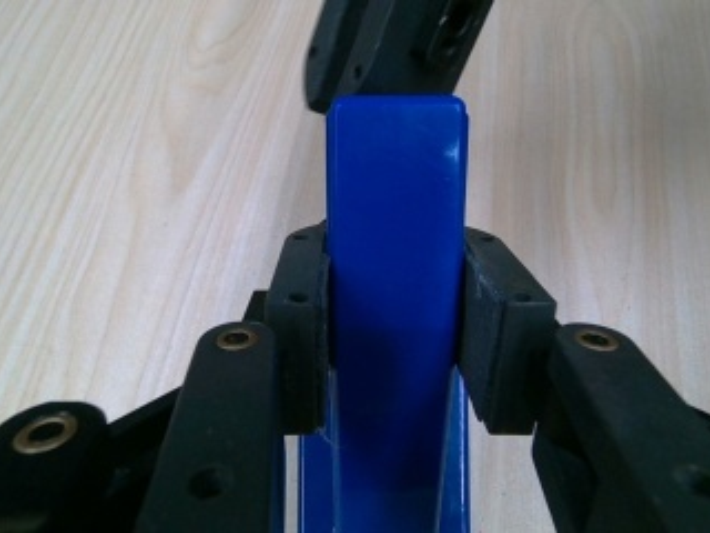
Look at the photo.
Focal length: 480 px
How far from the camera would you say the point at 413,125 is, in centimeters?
Roughly 8.0 centimeters from the viewpoint.

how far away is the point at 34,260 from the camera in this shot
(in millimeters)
It's about 201 millimeters away.

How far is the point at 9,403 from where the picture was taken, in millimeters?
176 millimeters.

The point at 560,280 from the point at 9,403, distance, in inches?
roughly 8.2 inches

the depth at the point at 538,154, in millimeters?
201 millimeters, roughly.

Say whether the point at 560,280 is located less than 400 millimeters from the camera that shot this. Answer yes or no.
yes

